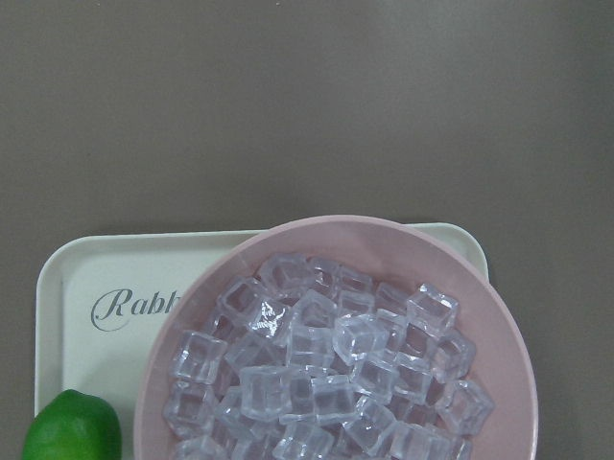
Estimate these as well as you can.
- Camera-to-point (45, 48) range in cm?
- I'd estimate 31.4 cm.
- Say whether point (598, 133) is located less than 48 cm from the camera that shot this.
- Yes
- Guess how far point (216, 137) is from the lens. Answer in cm.
- It's 32.3 cm away.
- Report the depth value at point (194, 293). Answer in cm.
- 21.5 cm.
- Where along the depth axis is point (602, 382), counting from the camera in cm?
- Maybe 34.3 cm.
- I want to know how far point (8, 378) is from the camera. Answer in cm.
- 28.8 cm.
